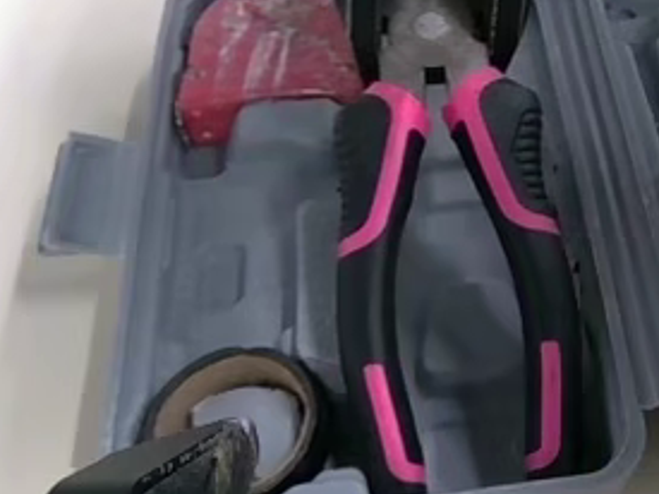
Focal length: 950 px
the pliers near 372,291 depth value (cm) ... 21.0
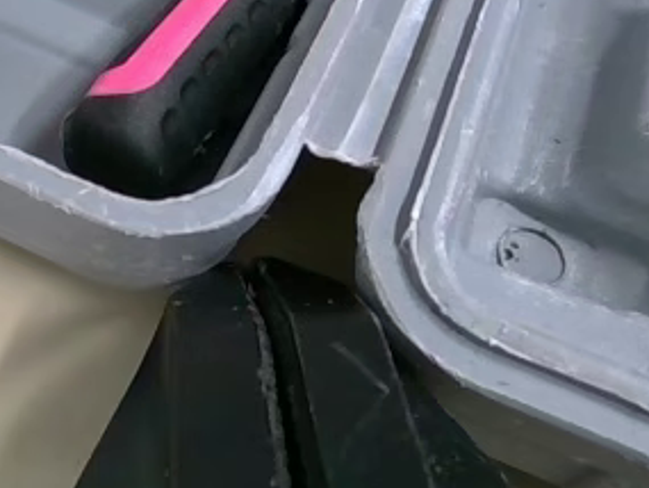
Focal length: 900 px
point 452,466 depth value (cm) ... 6.5
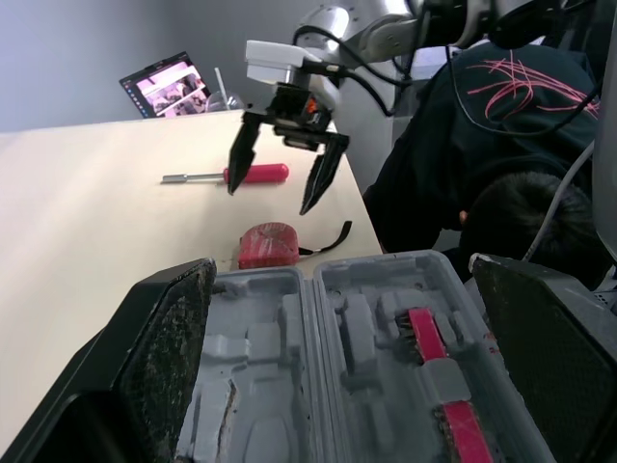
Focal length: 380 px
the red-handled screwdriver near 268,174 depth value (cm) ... 49.1
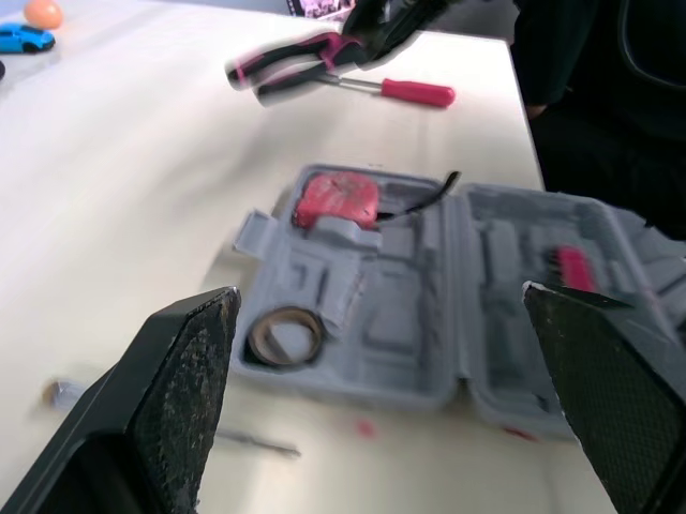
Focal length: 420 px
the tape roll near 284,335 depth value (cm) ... 24.1
